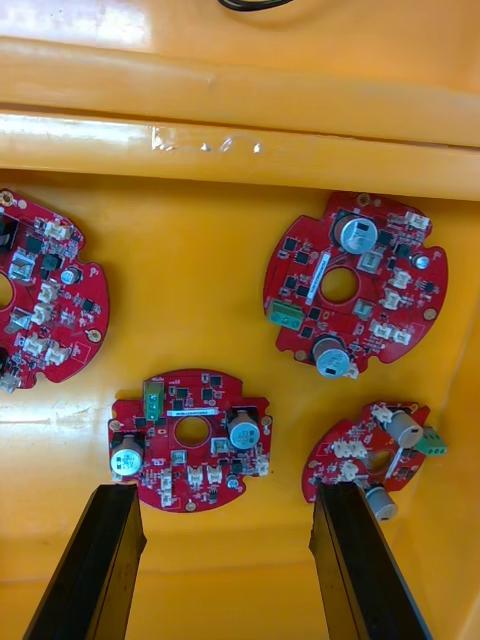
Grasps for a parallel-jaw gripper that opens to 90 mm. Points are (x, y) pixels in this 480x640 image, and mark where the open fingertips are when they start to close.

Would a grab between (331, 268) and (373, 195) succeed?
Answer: Yes

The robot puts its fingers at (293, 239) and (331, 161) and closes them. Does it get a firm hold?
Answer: No

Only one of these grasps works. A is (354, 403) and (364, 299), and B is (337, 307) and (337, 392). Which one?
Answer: B

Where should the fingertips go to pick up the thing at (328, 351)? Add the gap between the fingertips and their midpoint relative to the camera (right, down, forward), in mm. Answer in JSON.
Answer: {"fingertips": [[294, 367], [362, 336]], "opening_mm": 38, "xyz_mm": [51, 22, 204]}

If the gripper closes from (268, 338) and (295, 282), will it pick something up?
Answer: Yes

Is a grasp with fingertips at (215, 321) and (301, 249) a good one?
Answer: No

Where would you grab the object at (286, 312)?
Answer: [[273, 338], [293, 282]]

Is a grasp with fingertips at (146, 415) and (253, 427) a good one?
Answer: No

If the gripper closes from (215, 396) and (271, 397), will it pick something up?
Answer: No

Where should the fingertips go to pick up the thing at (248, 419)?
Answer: [[209, 418], [276, 425]]

